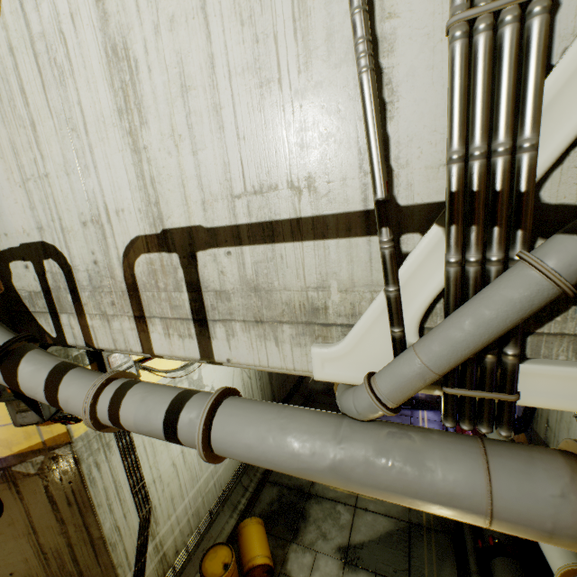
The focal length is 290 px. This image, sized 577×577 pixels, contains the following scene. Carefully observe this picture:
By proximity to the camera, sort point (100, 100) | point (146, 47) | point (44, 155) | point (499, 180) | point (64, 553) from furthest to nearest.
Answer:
1. point (64, 553)
2. point (44, 155)
3. point (100, 100)
4. point (146, 47)
5. point (499, 180)

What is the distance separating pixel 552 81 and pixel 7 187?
5199 millimetres

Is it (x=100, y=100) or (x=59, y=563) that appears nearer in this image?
(x=100, y=100)

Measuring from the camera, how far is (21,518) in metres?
4.96

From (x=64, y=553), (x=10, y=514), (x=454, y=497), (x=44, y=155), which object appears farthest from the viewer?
(x=64, y=553)

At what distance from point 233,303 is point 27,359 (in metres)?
2.66

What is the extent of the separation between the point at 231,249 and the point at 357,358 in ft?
4.59

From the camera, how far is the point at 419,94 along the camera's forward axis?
1.74 m

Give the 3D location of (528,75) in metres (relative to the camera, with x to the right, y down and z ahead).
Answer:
(1.20, -1.06, 1.44)

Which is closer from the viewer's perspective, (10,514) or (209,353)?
(209,353)

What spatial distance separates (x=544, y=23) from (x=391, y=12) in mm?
780

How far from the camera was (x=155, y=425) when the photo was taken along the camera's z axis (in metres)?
2.67

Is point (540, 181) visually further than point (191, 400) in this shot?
No

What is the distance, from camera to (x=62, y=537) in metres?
5.19

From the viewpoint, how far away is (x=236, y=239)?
8.17 ft

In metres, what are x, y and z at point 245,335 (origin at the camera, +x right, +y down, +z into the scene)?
(-0.41, 0.45, 2.73)

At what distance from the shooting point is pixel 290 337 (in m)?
2.54

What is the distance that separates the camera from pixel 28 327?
4223mm

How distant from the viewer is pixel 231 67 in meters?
2.12

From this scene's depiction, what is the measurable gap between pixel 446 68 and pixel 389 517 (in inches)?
411

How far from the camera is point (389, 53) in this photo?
175 cm

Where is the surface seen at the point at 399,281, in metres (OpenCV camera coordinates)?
(0.76, -0.05, 1.97)

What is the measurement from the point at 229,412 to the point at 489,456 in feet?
6.09
